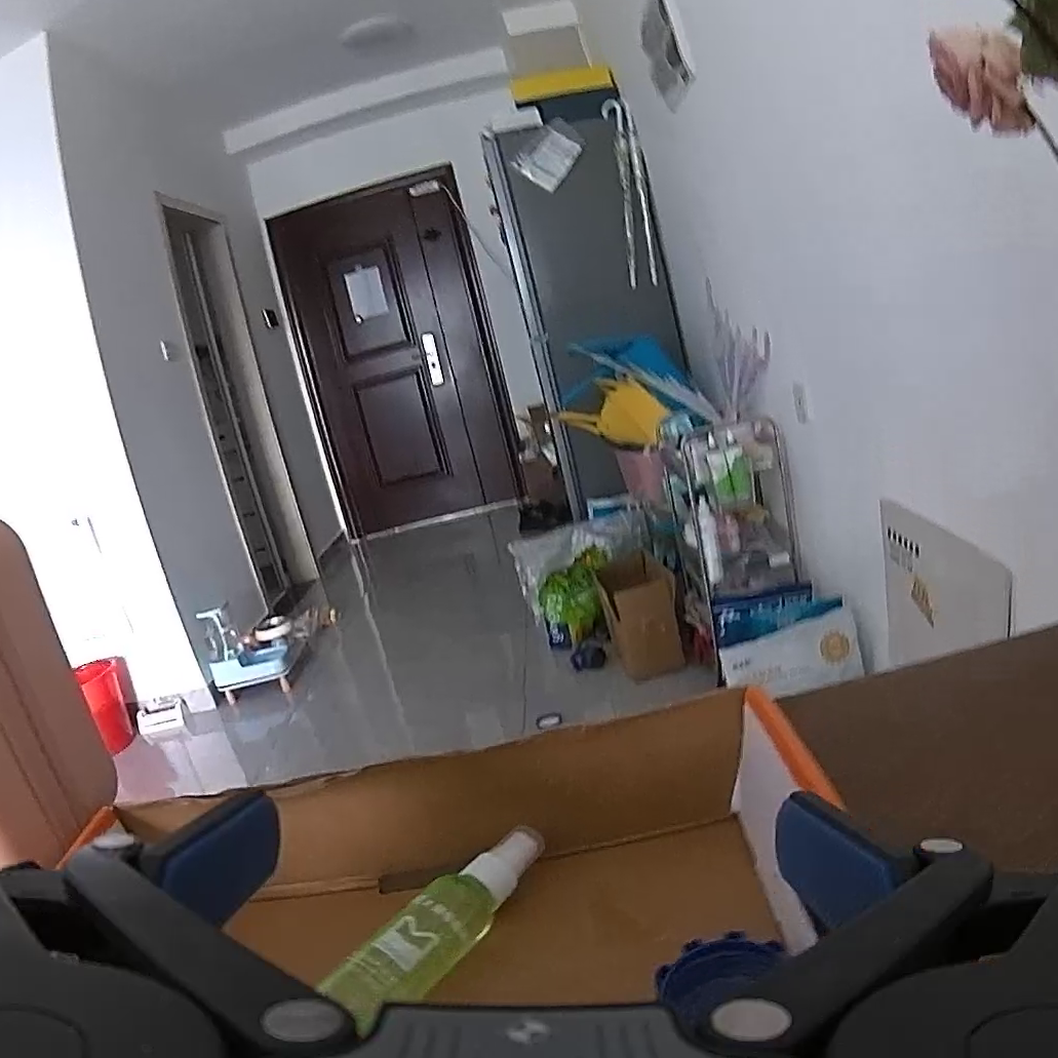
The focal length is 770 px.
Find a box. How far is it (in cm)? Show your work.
Position in the image: (638, 591)
Opposite edges: (608, 625), (675, 606)
Apparent span = √((675 − 608)² + (625 − 606)²) = 70 px
True span ≈ 19.3 cm
Distance = focal length × true span ÷ apparent span = 770 × 19.3 ÷ 70 = 212.3 cm
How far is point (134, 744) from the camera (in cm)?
256.9
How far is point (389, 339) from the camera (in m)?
4.283
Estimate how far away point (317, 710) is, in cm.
252.5
